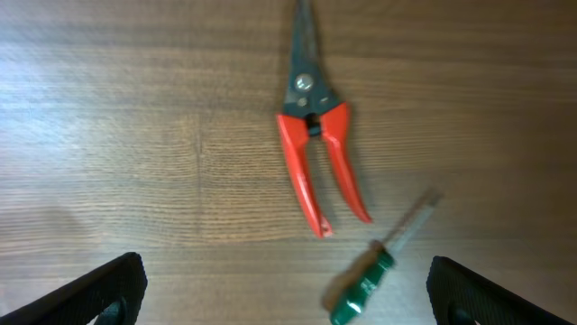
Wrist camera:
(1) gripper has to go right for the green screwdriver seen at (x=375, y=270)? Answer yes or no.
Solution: Yes.
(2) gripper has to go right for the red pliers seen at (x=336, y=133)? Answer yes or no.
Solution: Yes.
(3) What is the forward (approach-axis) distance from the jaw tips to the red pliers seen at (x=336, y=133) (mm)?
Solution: 121
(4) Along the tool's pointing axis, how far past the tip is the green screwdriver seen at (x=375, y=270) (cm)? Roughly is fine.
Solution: 11
